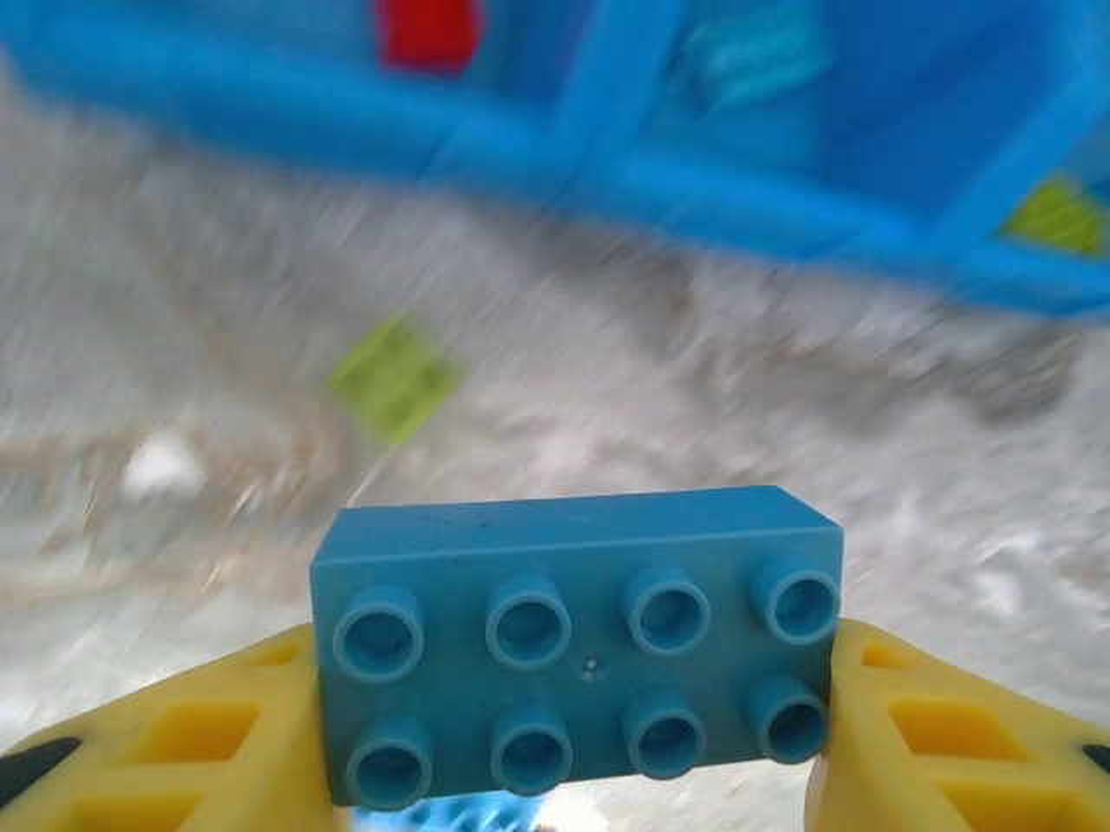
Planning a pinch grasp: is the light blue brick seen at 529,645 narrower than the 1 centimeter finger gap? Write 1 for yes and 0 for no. 0
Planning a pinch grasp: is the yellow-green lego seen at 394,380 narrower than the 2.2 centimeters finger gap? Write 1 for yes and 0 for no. 0
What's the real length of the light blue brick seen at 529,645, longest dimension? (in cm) 6.1 centimeters
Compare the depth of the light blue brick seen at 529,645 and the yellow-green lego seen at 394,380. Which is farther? The yellow-green lego
